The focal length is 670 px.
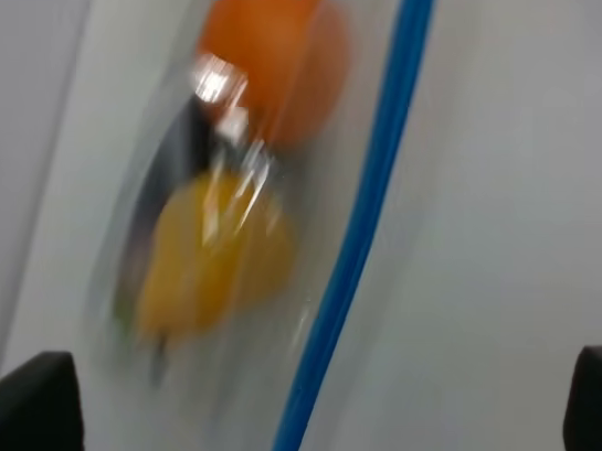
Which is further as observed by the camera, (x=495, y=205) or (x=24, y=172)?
(x=24, y=172)

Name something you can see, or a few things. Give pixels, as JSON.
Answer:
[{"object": "strip", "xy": [368, 219]}]

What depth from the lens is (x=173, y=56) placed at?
15.34 inches

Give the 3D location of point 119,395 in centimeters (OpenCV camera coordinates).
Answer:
(-10.4, 9.8, 38.8)

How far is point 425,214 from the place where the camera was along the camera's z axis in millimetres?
307

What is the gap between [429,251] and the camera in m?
0.302

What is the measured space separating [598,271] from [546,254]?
20mm

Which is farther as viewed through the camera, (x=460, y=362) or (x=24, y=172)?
(x=24, y=172)

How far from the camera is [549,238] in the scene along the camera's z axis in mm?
275

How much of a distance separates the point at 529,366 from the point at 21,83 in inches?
13.81

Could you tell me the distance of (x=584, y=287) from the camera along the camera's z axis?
0.866 ft

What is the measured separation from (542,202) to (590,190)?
0.018 metres

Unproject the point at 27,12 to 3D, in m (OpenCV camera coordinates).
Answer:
(-0.176, -0.137, 0.436)

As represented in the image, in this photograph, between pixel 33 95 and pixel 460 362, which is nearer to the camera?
pixel 460 362

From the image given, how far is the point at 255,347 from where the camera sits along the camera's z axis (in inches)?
13.64

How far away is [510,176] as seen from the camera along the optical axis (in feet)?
0.948

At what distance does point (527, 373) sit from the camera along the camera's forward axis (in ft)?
0.878

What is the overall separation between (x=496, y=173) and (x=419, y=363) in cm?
8.9
